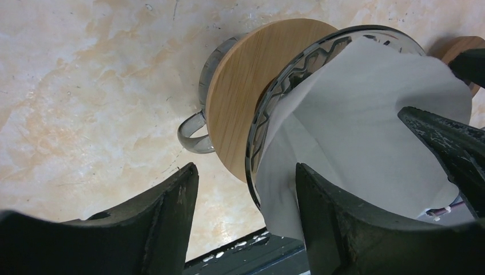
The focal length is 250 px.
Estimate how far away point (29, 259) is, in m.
0.038
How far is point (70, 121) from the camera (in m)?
0.223
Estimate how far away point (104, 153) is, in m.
0.243
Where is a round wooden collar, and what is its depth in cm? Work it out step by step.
Pixel: (258, 57)
Opposite edges: (215, 150), (294, 19)
Span in the image = √((294 - 215)² + (150 - 19)²) = 153 px
True span ≈ 9.4 cm
Distance = focal length × true span / span in the image = 250 × 9.4 / 153 = 15.4 cm
